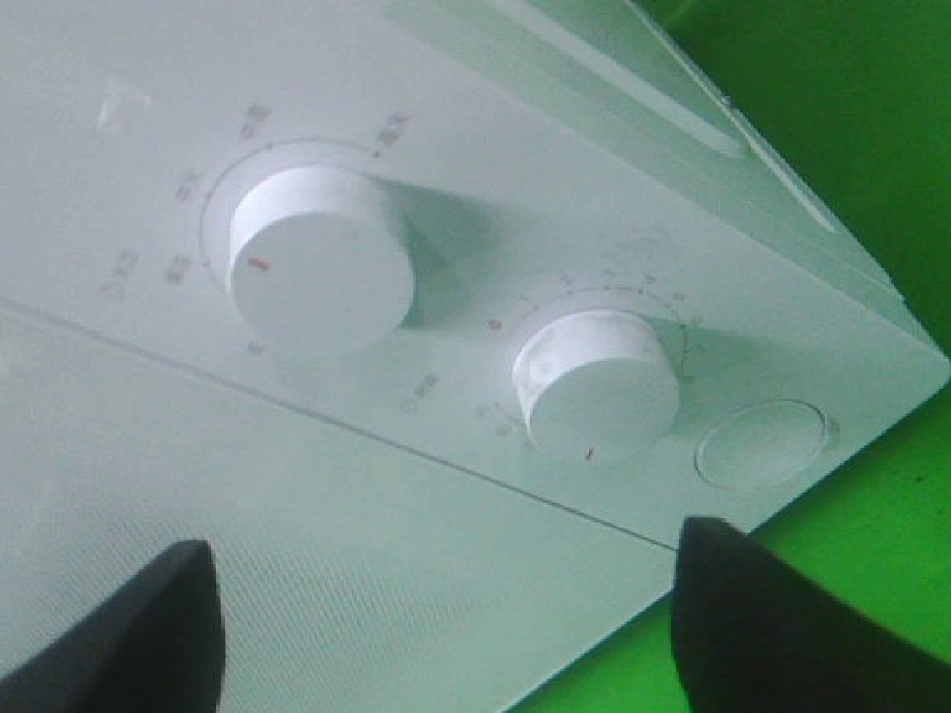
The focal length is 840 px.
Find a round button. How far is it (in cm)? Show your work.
Position in the image: (760, 442)
Edges: (704, 476), (822, 416)
Apparent size = sqrt((822 - 704)^2 + (476 - 416)^2) = 132 px
True size: about 3.3 cm
Distance = focal length * true size / apparent size = 840 * 3.3 / 132 = 21.0 cm
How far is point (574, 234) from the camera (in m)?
0.18
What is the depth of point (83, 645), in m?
0.08
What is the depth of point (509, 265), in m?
0.18
